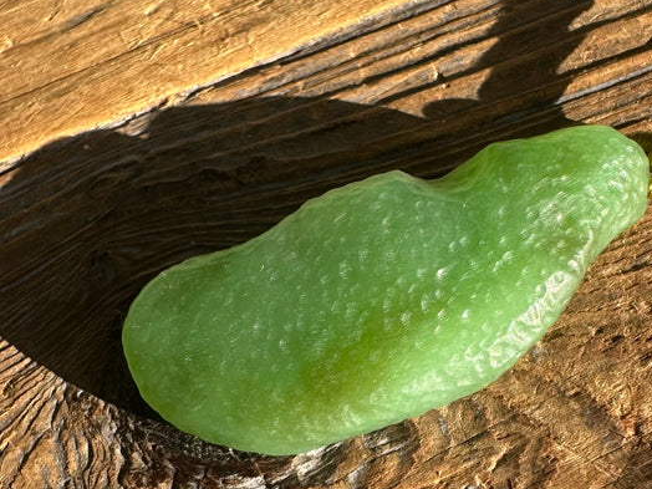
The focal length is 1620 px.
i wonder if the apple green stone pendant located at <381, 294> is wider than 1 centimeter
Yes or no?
Yes.

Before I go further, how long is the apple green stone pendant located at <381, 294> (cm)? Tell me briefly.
About 4.9 centimeters, I think.

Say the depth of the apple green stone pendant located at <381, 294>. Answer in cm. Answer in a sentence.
The depth is 14.2 centimeters.

